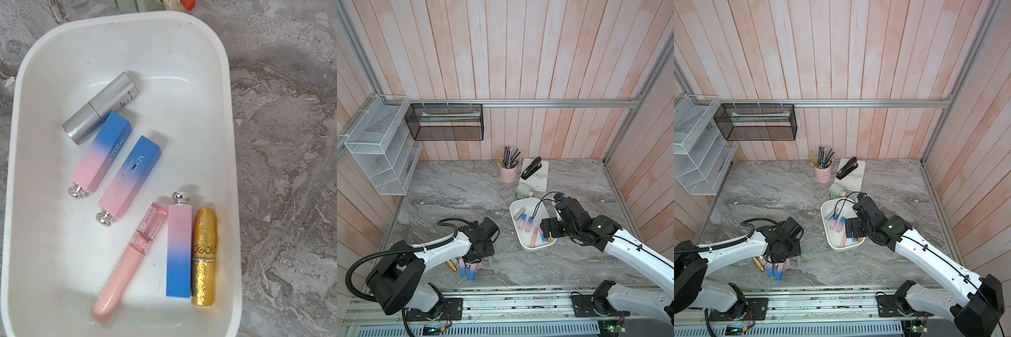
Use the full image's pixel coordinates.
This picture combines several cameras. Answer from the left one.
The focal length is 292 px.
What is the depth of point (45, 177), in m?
0.257
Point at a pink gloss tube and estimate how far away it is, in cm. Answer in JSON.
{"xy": [130, 261], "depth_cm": 24.9}
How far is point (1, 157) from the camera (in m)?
0.298
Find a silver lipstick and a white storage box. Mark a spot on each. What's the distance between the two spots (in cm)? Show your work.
Silver lipstick: at (103, 109), depth ≈ 26.8 cm
White storage box: at (80, 53), depth ≈ 25.6 cm
Difference in the image plane ≈ 4.6 cm
Depth difference = 26.8 - 25.6 = 1.2 cm
Distance = √(difference in the image plane² + depth difference²) = √(4.6² + 1.2²) = 4.8 cm
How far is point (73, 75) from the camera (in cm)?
27.3
